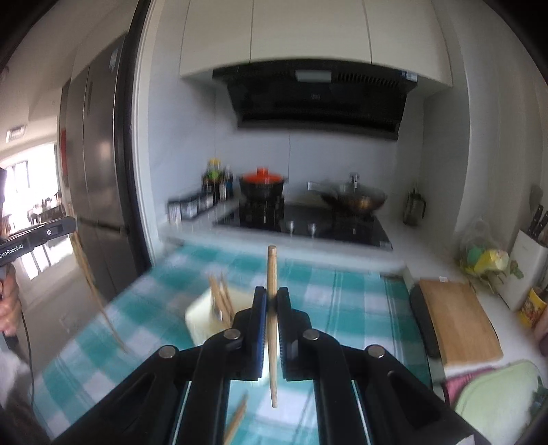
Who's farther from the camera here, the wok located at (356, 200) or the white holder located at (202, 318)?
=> wok
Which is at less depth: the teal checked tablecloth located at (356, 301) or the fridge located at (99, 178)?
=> teal checked tablecloth
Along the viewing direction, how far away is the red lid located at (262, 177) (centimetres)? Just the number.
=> 92.1
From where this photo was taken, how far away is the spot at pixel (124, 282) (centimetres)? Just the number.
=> 108.1
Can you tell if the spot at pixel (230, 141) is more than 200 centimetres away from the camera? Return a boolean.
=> false
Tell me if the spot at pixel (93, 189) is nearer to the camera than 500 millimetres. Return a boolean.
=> false
